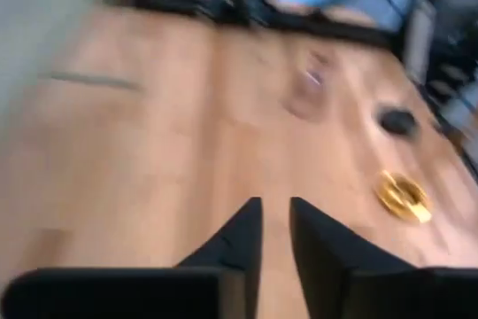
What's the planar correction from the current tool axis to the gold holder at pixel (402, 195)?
Right: 18.0 cm, down: 10.7 cm.
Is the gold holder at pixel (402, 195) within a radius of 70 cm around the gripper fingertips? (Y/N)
Y.
